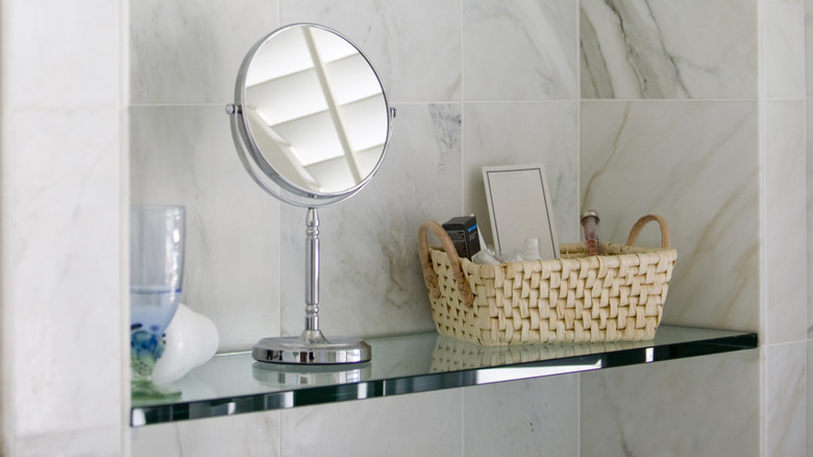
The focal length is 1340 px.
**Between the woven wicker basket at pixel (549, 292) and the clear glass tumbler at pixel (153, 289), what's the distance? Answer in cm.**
Roughly 42.0 cm in a straight line.

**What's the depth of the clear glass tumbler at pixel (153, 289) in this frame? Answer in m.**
1.176 m from the camera.

